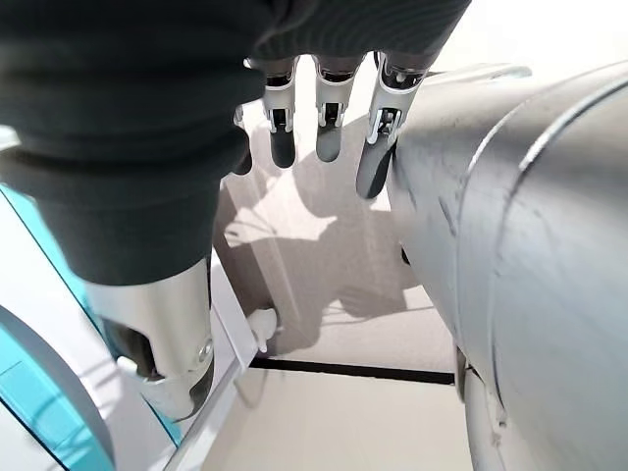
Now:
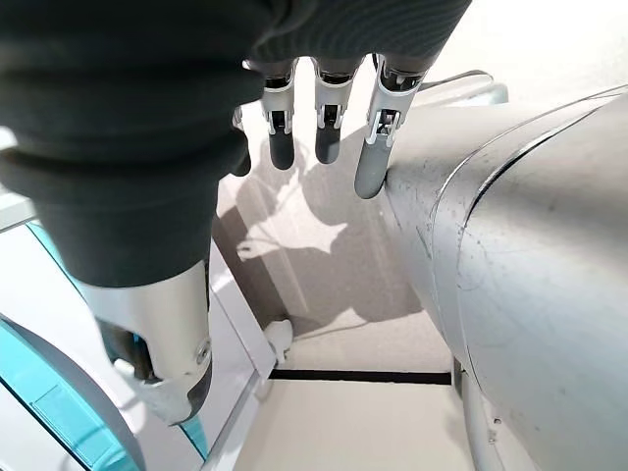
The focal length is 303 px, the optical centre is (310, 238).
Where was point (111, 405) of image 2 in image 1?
[81, 387]
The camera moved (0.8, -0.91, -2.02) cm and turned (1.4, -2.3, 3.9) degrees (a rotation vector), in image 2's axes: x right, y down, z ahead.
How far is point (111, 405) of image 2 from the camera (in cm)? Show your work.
In image 1: (81, 387)
Lens distortion: small
Without the rotation = (81, 387) rotated by (-1.4, 2.3, -3.9) degrees = (107, 407)
Disparity in x = 107 - 111 = -4 px, too small to triangulate
Depth by eye ≈ 42.1 cm
